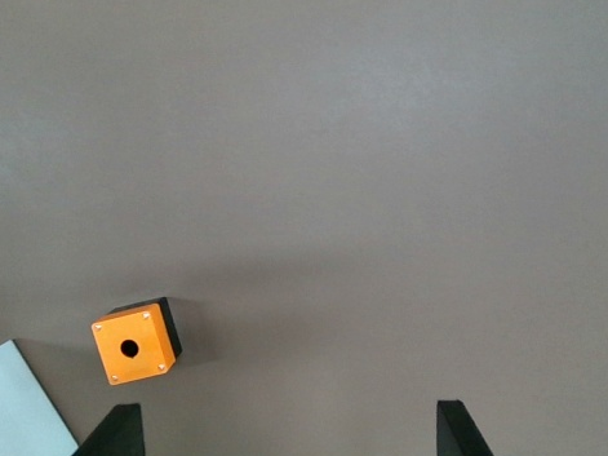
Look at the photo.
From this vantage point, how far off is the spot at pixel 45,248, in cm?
64
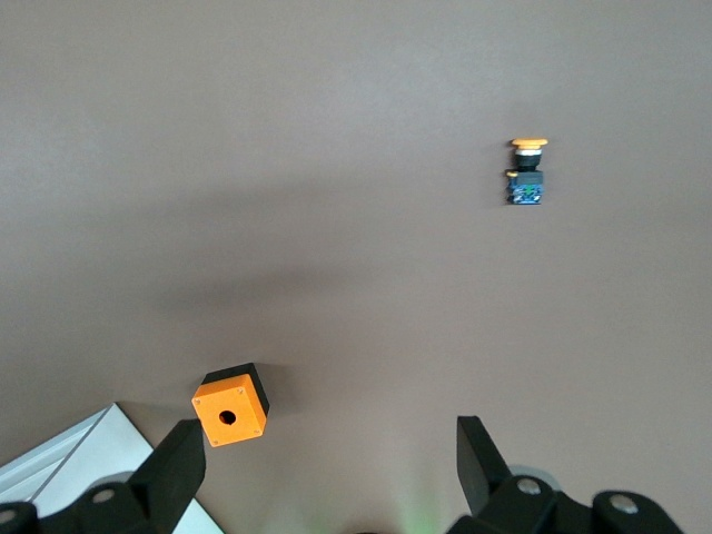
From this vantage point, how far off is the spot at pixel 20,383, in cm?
61
